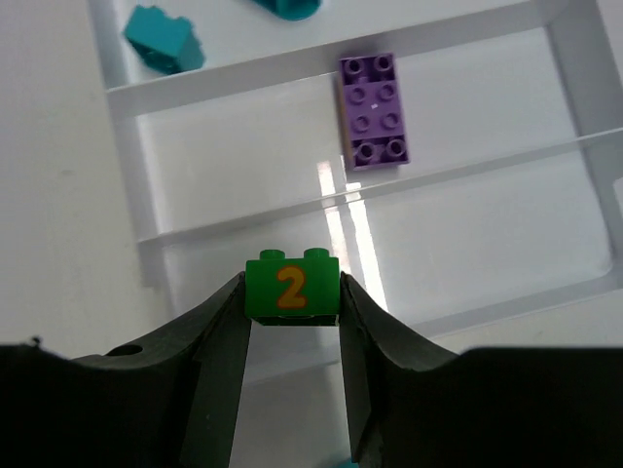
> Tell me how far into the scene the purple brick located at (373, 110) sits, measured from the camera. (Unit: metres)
0.21 m
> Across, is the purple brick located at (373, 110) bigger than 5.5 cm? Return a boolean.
false
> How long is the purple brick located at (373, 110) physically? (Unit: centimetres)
6 cm
